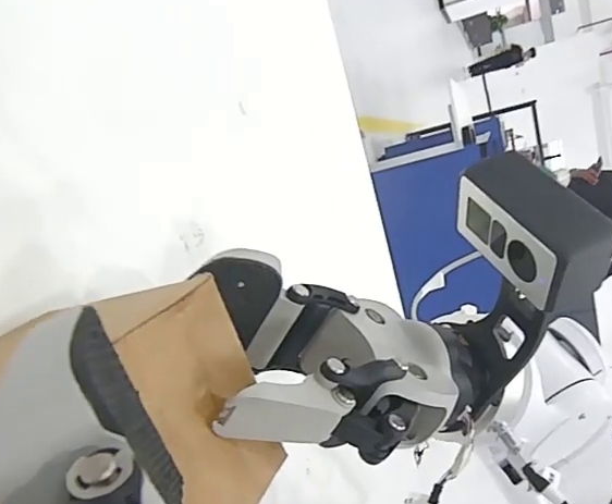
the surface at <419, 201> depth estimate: 1235mm
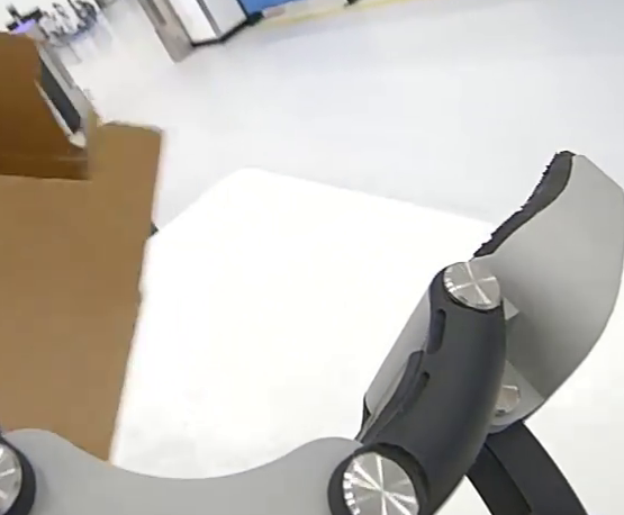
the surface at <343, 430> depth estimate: 500mm
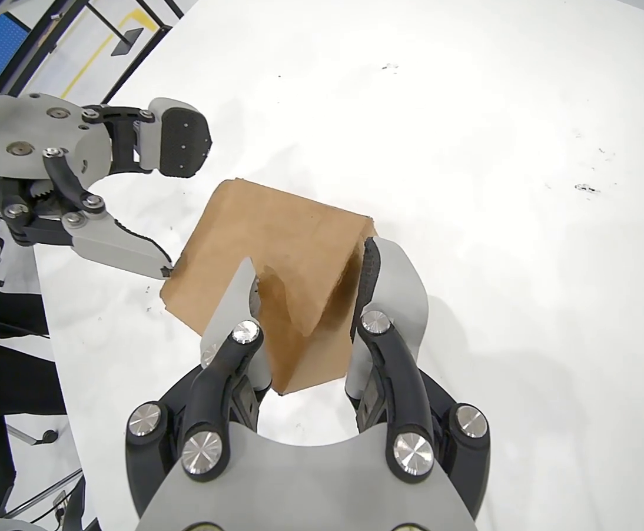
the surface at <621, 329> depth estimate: 131mm
